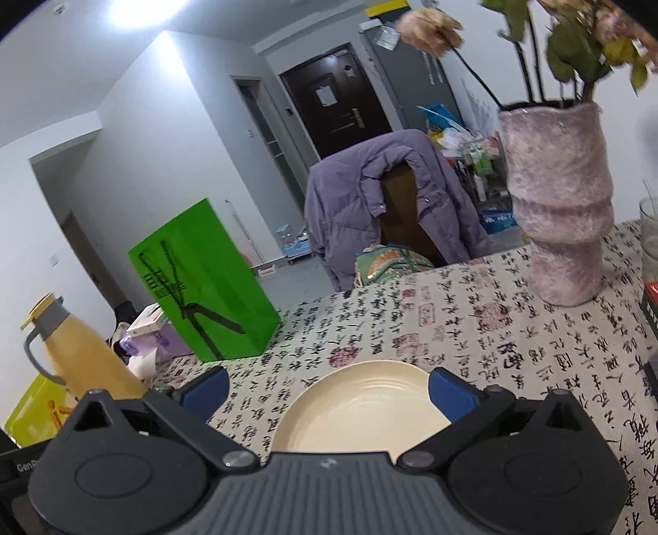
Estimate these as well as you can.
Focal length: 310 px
Input: Estimate how far point column 493, row 429 lies from the calligraphy-print counter near column 473, row 329 in the physical scene.
Output: 31.8 cm
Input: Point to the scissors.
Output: I don't see the scissors anywhere in the frame.
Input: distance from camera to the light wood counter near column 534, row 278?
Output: I'd need a view that shows the light wood counter, and this one doesn't.
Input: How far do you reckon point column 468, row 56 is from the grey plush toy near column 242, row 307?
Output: I don't see the grey plush toy anywhere in the frame.
